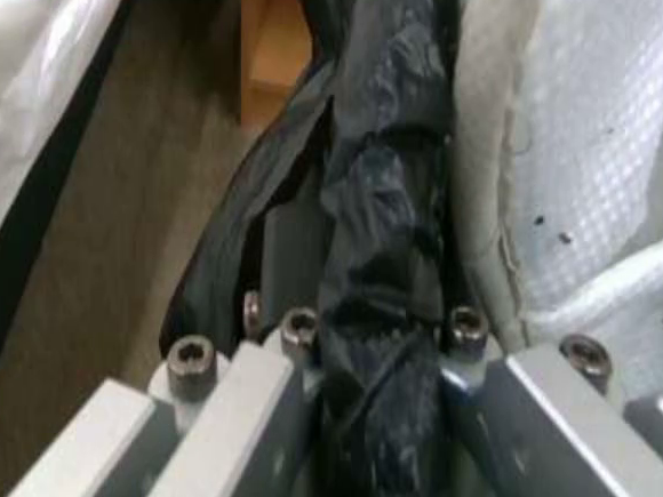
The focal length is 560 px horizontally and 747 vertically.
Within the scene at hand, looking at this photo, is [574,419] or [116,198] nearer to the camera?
[574,419]

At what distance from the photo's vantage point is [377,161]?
0.325 feet

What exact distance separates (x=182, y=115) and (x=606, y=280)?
0.682 m

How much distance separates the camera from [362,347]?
0.305 feet

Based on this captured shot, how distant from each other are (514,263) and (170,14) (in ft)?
2.677

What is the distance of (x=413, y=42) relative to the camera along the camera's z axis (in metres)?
0.100

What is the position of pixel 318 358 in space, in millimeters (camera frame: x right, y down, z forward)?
(-2, 14, 98)

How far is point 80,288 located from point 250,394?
1.973ft

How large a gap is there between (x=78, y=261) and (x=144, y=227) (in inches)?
3.18

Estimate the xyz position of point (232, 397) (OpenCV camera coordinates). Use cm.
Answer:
(-1.5, 1.6, 8.2)

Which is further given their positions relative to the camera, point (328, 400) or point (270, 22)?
point (270, 22)

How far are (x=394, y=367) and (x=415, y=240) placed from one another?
0.66 inches

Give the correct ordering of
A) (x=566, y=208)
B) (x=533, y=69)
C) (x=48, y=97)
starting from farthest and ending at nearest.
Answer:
(x=48, y=97), (x=566, y=208), (x=533, y=69)

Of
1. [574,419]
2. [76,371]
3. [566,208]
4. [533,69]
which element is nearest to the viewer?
[574,419]

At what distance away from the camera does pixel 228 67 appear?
2.641 feet

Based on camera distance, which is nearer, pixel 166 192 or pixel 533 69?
pixel 533 69

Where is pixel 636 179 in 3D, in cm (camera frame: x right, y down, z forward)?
(7.3, -1.3, 13.8)

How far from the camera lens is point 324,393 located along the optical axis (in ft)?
0.309

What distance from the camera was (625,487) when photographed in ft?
0.216

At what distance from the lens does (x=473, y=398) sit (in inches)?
3.66

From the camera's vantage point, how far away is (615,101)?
4.64 inches

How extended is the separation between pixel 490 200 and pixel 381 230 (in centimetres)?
2.7

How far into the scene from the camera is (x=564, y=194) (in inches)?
4.72
